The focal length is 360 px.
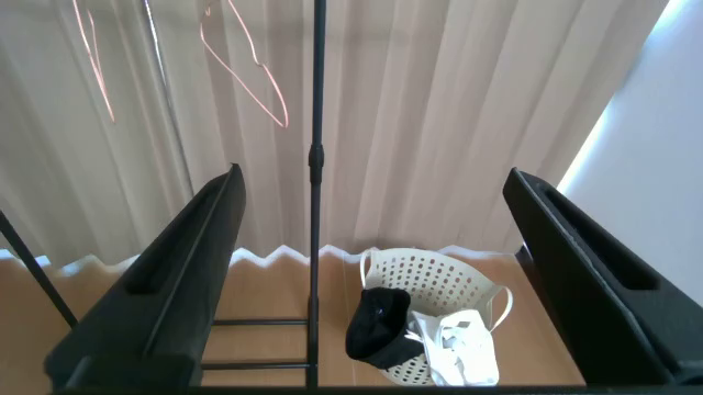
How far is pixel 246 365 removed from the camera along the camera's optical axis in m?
1.21

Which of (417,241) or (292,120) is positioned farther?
(417,241)

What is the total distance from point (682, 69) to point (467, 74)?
0.57m

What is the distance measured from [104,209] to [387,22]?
117.3 cm

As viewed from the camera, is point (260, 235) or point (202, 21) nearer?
point (202, 21)

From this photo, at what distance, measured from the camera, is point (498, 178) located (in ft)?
4.55

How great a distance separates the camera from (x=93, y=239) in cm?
139.1

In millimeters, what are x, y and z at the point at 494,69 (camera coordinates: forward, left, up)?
(1079, -443, 388)

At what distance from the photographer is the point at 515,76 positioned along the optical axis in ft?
3.61

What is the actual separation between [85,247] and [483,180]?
1630 millimetres

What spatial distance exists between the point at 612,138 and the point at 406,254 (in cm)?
79.6

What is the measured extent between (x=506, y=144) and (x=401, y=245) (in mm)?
617

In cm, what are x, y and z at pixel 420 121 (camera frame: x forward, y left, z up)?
(118.2, -23.5, 25.2)

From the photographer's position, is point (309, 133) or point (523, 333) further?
point (523, 333)

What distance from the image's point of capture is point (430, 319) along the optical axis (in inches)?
42.00

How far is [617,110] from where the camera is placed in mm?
1174

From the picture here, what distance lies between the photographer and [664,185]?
1019 millimetres

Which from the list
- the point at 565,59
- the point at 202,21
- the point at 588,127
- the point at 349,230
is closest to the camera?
the point at 202,21

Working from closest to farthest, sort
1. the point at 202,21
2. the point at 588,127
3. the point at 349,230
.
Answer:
the point at 202,21
the point at 588,127
the point at 349,230

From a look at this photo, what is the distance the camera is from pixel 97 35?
3.051 feet

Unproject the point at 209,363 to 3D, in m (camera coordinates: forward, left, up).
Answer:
(1.208, 0.474, -0.566)

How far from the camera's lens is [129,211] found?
4.174 ft

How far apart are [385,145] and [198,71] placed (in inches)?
24.75
